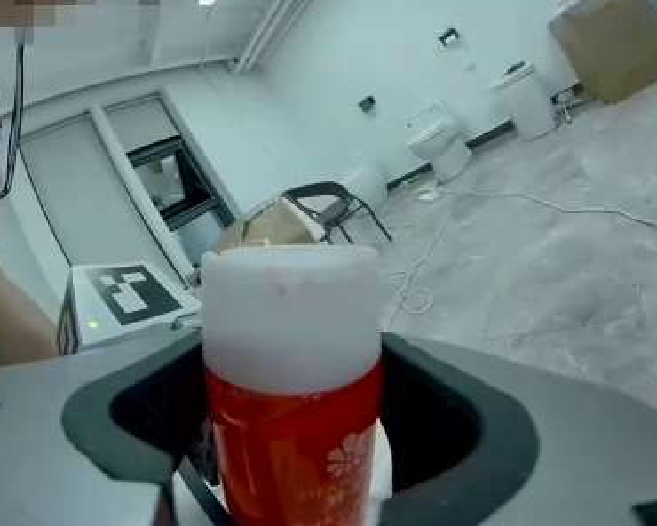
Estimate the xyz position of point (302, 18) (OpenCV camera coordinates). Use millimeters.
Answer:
(-236, -2934, 2391)

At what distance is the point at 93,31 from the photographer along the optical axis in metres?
1.25

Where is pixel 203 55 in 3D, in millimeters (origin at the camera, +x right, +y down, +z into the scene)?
(-1522, -2511, 2425)

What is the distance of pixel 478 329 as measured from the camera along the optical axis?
0.76m

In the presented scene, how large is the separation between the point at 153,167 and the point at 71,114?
3.527 ft

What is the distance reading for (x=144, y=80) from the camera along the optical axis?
212.6 centimetres

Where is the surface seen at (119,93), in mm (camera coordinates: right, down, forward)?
(-2227, -1724, 1949)

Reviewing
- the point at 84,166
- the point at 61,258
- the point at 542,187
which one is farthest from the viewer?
the point at 84,166

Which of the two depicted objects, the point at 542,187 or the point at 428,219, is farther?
the point at 428,219

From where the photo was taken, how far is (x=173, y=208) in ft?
8.67

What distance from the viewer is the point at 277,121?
127.68 inches

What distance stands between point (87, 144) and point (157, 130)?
797mm

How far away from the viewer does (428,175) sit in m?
2.73

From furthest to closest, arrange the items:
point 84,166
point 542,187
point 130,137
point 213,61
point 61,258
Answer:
point 213,61 > point 130,137 > point 84,166 > point 61,258 > point 542,187

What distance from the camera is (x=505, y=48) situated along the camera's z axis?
1.72 m

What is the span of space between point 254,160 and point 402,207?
1803mm

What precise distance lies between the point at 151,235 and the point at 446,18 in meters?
3.57

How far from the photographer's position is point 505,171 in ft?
5.09

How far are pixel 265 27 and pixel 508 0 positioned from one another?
261.5 centimetres

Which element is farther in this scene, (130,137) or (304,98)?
(304,98)

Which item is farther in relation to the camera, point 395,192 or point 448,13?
point 395,192

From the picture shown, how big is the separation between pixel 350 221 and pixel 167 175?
224.8 centimetres

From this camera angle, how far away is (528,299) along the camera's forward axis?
71.7cm
